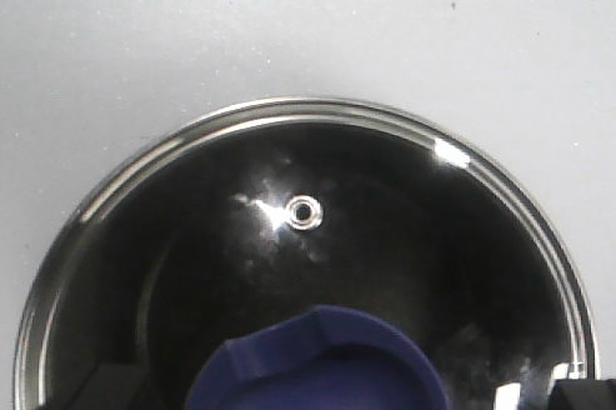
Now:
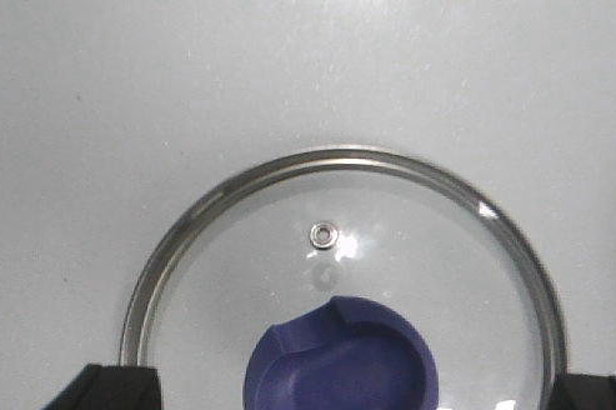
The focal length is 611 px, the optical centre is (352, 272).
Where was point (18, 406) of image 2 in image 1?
out of view
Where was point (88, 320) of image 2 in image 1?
out of view
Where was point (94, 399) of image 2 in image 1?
on the gripper
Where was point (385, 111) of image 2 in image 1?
out of view
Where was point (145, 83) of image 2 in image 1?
out of view
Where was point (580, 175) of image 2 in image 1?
out of view
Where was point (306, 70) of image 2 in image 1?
out of view
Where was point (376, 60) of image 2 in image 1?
out of view
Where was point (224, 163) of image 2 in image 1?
out of view
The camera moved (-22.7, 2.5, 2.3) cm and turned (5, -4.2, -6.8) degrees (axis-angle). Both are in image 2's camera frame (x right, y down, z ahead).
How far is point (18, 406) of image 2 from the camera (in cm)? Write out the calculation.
Match in image 1: out of view, so can't triangulate
Depth ≈ 24.8 cm
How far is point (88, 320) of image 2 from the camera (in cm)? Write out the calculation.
Match in image 1: out of view, so can't triangulate
Depth ≈ 24.8 cm
